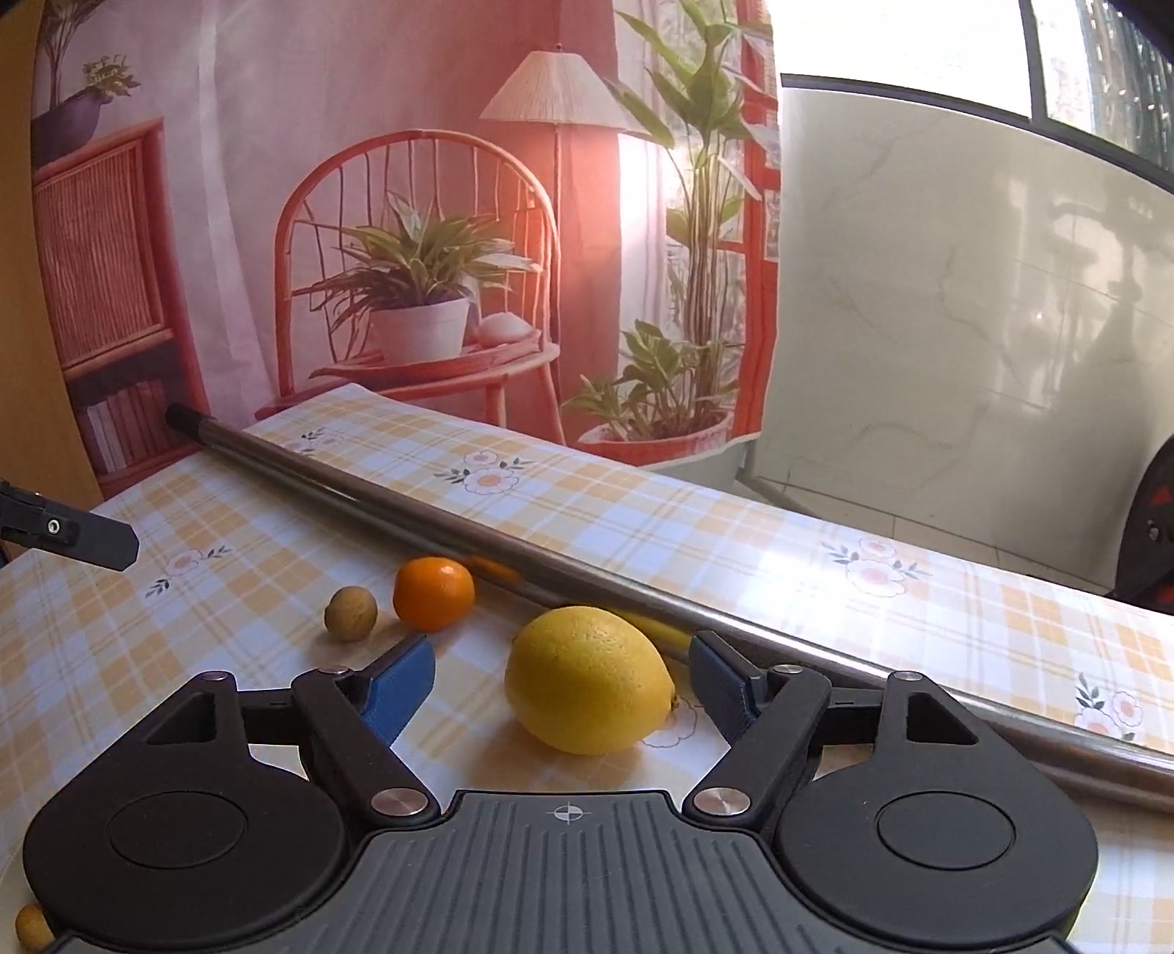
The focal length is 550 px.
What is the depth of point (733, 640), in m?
0.214
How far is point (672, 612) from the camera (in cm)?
22.8
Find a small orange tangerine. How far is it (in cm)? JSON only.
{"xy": [434, 594], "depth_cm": 24.8}
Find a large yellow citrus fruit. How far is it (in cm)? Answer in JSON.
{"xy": [588, 684], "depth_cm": 17.7}
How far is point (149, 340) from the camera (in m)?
0.525
